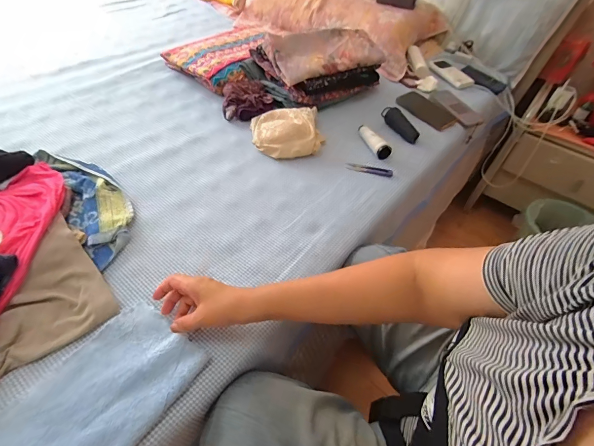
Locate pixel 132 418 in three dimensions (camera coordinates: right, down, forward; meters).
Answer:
(-0.190, 0.226, 0.369)

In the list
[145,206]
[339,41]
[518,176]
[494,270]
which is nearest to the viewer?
[494,270]

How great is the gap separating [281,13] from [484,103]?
0.743 meters

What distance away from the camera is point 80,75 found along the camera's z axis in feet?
2.739

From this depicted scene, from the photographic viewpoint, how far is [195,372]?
41.4 centimetres

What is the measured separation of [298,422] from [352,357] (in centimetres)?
55.8

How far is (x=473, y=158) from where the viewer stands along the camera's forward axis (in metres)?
1.136

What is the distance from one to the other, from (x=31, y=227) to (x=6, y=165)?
184 mm

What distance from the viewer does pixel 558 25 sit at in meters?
1.046

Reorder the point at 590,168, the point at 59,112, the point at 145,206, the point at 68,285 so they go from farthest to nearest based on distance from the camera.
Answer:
the point at 590,168
the point at 59,112
the point at 145,206
the point at 68,285

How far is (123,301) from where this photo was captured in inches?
18.22

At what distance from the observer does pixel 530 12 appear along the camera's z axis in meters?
1.030

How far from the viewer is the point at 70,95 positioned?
2.558 ft

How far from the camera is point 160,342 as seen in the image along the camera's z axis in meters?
0.429

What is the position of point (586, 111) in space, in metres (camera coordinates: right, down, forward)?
(0.967, -0.372, 1.068)

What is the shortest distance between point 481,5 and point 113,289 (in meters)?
1.353

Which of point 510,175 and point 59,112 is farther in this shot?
point 510,175

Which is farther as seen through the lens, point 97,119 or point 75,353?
point 97,119

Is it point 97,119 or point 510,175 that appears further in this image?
point 510,175

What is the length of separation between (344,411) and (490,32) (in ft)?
4.141

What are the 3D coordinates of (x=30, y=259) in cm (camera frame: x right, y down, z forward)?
(-37.8, 5.1, 45.2)

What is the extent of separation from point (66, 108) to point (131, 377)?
67.1 cm

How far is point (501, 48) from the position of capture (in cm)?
114.1
